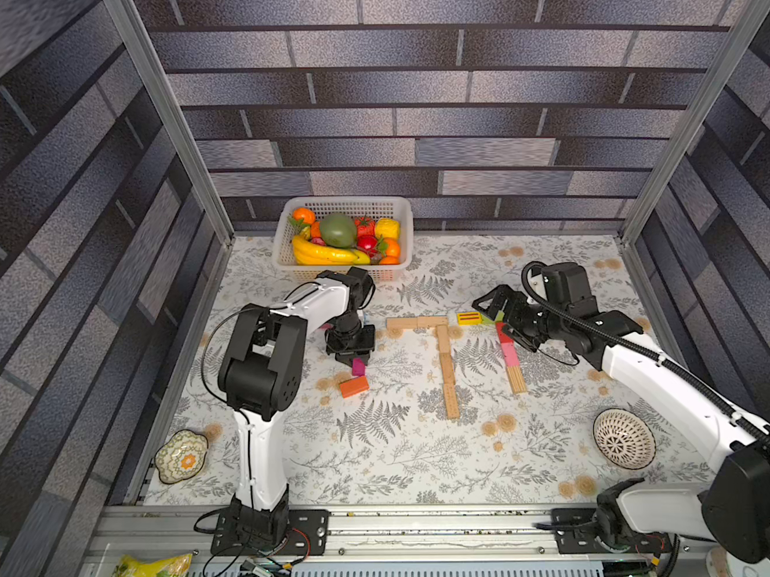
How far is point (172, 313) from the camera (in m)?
0.996
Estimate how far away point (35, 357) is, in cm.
62.6
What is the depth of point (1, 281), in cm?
57.2
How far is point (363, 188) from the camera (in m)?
1.163
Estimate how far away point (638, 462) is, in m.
0.803
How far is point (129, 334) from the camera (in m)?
0.843
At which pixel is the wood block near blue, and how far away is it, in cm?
(443, 332), 101.7 cm
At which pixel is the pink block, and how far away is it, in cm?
(509, 350), 98.5 cm
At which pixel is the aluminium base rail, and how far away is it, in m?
(499, 559), 0.734 m
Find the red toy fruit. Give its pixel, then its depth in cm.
(367, 227), 116.8 cm
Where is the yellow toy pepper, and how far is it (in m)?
(389, 228), 1.160 m
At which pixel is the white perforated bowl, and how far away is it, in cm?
(623, 436), 84.9 cm
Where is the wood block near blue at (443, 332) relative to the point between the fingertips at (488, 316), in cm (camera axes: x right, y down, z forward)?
-7.4, 5.9, 18.4
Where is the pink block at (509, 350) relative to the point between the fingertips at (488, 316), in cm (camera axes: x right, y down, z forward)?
7.8, 9.6, 15.1
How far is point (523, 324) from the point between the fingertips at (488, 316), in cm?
11.1
